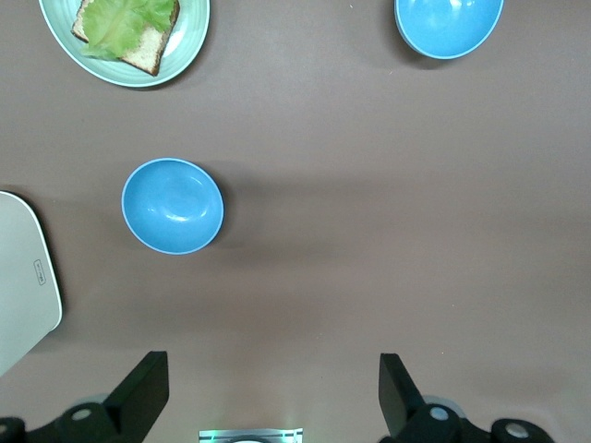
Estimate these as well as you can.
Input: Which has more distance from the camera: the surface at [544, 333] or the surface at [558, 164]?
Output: the surface at [544, 333]
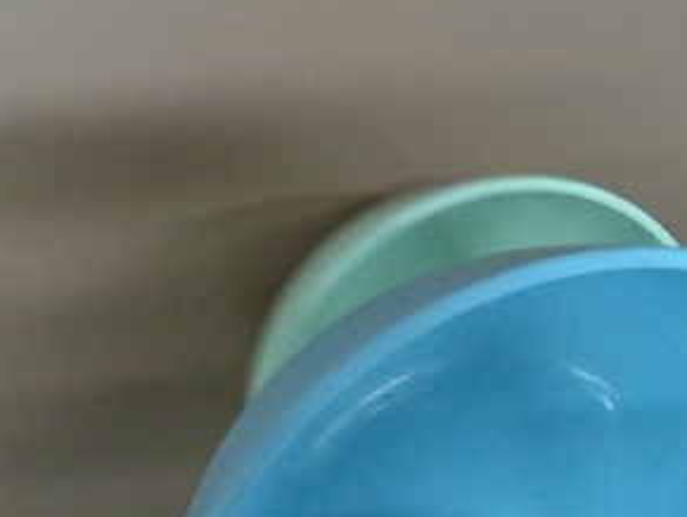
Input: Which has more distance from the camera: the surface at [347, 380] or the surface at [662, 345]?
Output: the surface at [662, 345]
